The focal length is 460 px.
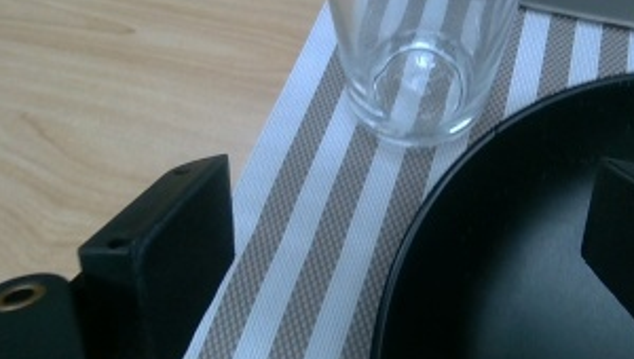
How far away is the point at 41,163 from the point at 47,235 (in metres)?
0.035

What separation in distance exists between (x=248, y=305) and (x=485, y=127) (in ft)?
0.370

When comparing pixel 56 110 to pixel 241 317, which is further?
pixel 56 110

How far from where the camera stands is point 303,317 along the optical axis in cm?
16.0

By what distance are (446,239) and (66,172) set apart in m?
0.159

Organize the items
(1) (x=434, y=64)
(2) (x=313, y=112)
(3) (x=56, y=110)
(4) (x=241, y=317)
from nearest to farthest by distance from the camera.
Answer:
1. (1) (x=434, y=64)
2. (4) (x=241, y=317)
3. (2) (x=313, y=112)
4. (3) (x=56, y=110)

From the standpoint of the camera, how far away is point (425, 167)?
6.95 inches

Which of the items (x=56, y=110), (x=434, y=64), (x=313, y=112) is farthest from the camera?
(x=56, y=110)

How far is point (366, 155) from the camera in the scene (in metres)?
0.183

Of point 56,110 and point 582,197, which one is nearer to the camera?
point 582,197

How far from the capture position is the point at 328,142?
0.189 meters

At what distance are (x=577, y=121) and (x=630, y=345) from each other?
0.074 m

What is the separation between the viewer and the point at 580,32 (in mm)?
191

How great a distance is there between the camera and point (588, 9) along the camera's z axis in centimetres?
19.3

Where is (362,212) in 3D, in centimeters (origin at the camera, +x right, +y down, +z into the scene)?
(1.7, 1.2, 17.3)

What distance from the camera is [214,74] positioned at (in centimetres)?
21.4

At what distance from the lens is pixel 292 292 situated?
16.5cm

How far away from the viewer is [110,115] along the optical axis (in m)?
0.213

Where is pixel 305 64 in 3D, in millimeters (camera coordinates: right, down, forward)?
(-5, -52, 208)

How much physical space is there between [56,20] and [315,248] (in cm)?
18.8

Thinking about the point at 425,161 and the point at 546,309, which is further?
the point at 425,161

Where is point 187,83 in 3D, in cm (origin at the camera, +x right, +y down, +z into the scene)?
(-5.9, -4.4, 21.5)

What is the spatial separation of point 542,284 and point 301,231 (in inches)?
3.39
